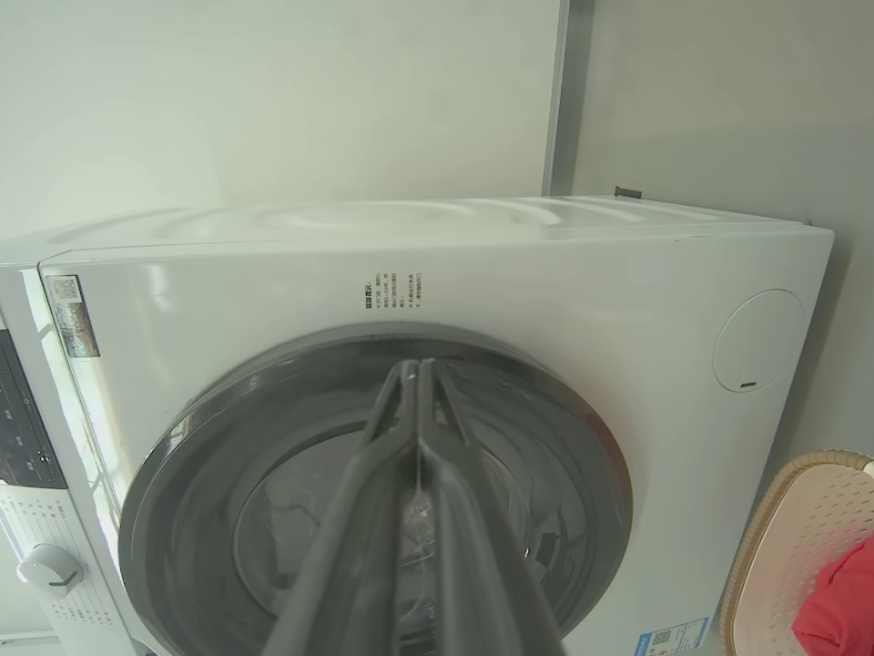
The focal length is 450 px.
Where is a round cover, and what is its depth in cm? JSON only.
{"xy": [758, 340], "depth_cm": 45.5}
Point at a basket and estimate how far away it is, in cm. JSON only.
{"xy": [775, 546], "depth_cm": 41.1}
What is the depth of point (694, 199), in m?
0.645
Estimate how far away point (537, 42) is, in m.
0.836
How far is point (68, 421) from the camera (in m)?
0.406
